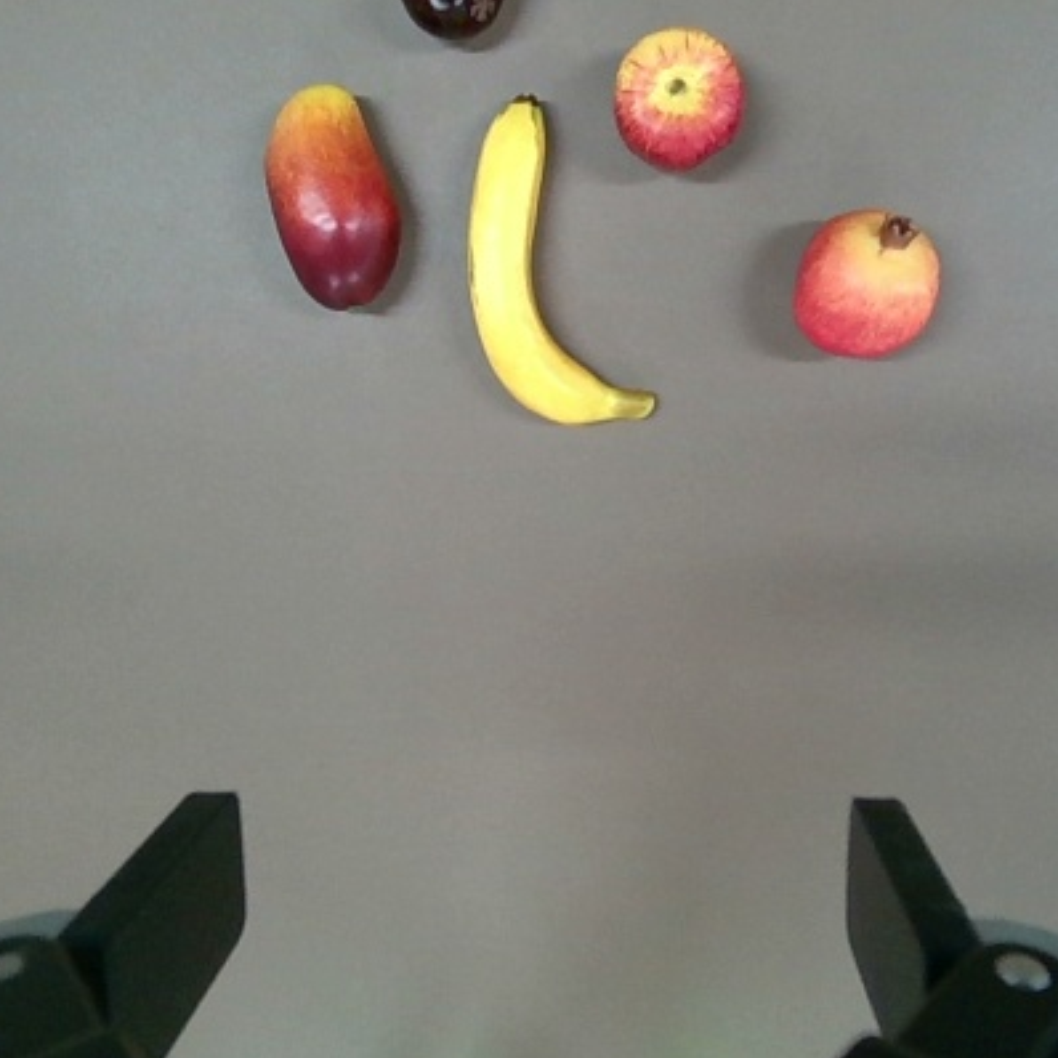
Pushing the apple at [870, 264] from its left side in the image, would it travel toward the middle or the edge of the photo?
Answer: the edge
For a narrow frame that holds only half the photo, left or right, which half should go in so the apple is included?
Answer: right
